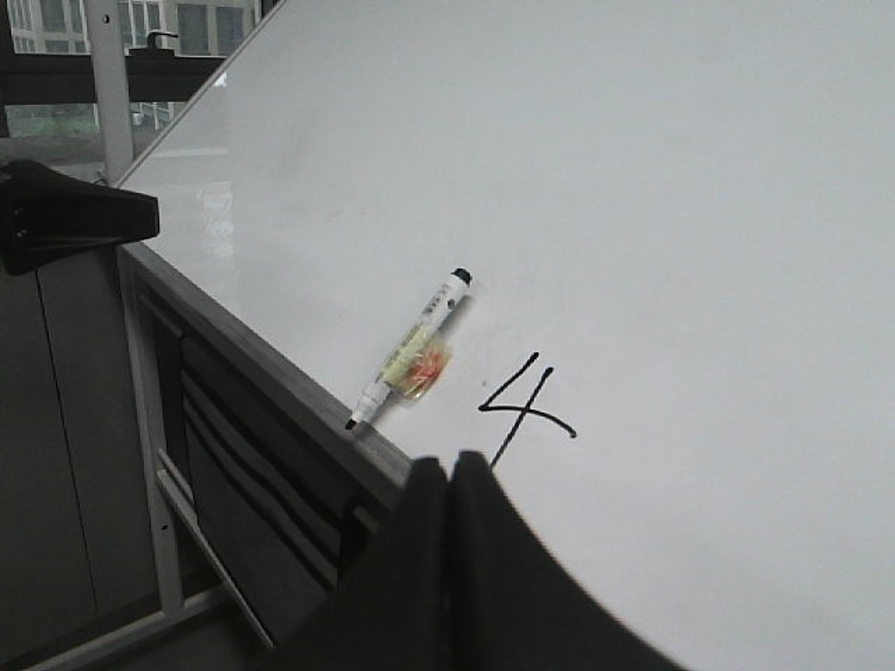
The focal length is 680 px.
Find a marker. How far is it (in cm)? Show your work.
Location: (452, 292)
Endpoints: (348, 428), (467, 271)
Size in pixels = √((467 - 348)² + (428 - 271)²) = 197 px
Real size ≈ 13.1 cm
Distance from the camera = focal length × real size / size in pixels = 680 × 13.1 / 197 = 45.2 cm
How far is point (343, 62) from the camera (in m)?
0.767
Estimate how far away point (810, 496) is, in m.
0.302
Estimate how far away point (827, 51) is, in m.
0.421
